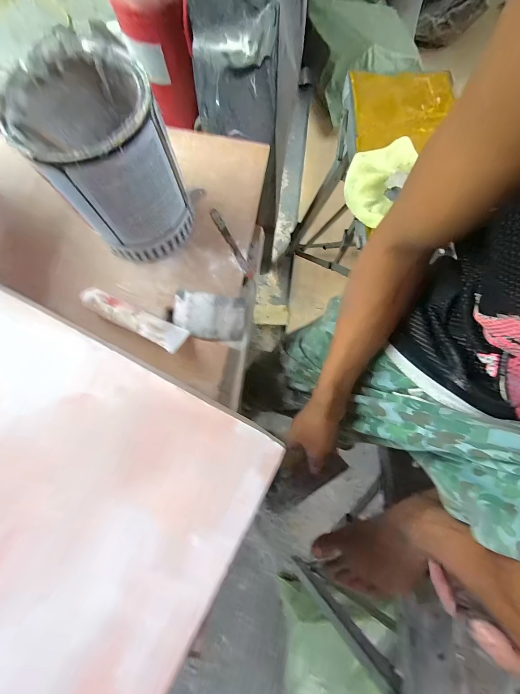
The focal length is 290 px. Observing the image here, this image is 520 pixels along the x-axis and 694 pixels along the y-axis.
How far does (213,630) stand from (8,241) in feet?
4.08

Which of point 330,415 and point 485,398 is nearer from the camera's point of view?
point 485,398

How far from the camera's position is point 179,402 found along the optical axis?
0.30m

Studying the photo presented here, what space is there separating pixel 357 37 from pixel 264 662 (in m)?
2.45

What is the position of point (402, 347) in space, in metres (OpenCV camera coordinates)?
(0.185, -0.001, 0.374)

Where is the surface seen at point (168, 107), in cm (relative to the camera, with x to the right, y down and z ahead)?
(-38.8, -102.8, 120.8)

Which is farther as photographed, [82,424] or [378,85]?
[378,85]

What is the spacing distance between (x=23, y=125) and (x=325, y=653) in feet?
4.22

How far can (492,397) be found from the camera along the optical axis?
303mm

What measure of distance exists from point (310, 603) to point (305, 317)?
3.141 feet

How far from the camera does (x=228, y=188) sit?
1.750ft

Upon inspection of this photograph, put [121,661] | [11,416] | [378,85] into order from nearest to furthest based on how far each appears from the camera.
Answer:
[121,661], [11,416], [378,85]

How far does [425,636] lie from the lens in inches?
17.46

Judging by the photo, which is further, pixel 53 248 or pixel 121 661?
pixel 53 248

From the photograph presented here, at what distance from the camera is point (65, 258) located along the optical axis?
0.48 meters

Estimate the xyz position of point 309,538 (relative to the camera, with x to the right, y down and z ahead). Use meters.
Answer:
(0.176, 0.668, 1.069)

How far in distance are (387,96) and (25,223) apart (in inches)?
30.11

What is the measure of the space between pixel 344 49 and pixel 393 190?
52.71 inches

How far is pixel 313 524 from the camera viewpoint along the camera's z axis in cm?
108.5

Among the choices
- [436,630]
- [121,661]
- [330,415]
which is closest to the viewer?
[121,661]

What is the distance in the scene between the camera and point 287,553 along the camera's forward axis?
106.9 centimetres

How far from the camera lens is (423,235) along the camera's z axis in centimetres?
27.2

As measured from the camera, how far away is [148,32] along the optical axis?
3.174 feet
